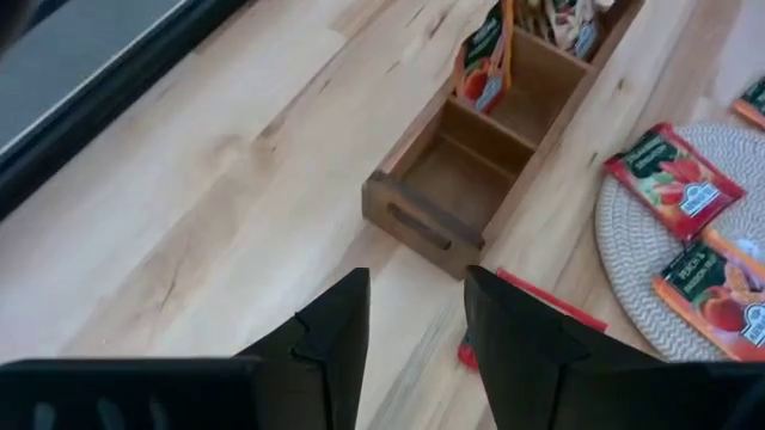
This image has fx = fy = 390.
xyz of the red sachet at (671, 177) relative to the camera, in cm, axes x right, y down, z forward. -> (19.8, -3.0, 26.5)
